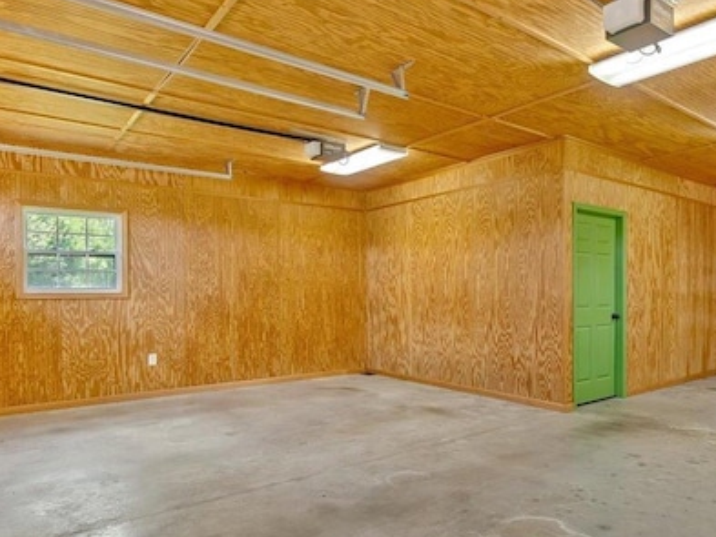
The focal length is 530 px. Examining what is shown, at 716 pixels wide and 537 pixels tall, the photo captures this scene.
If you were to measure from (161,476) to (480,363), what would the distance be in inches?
146

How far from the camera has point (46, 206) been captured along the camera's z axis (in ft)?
20.4

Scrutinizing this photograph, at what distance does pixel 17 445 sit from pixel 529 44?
4973mm

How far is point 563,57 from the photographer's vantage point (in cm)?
349

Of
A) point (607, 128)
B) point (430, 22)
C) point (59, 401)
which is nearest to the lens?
point (430, 22)

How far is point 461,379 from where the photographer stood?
21.0 feet

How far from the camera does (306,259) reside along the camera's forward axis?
7799 millimetres

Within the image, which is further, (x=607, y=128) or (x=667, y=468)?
(x=607, y=128)

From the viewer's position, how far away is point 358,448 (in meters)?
4.14

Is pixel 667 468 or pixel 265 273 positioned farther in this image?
pixel 265 273

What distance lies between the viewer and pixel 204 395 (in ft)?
21.6

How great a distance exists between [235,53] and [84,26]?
840 millimetres

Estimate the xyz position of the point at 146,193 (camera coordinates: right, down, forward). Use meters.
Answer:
(-2.46, -0.86, 6.75)

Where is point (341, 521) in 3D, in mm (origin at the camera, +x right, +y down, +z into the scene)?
(-78, 1369, 2804)

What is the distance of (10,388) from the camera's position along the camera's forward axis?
19.3 feet

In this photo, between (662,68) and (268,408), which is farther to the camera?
(268,408)

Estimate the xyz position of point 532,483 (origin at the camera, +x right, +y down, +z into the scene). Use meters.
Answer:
(1.13, 1.38, 3.20)

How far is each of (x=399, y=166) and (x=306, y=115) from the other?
2030mm

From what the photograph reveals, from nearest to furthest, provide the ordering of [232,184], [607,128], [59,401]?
[607,128]
[59,401]
[232,184]

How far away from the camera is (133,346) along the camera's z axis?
6.52 meters

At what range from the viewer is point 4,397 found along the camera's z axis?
19.2 feet

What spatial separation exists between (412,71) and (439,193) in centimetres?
316

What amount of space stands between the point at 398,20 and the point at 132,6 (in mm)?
1439
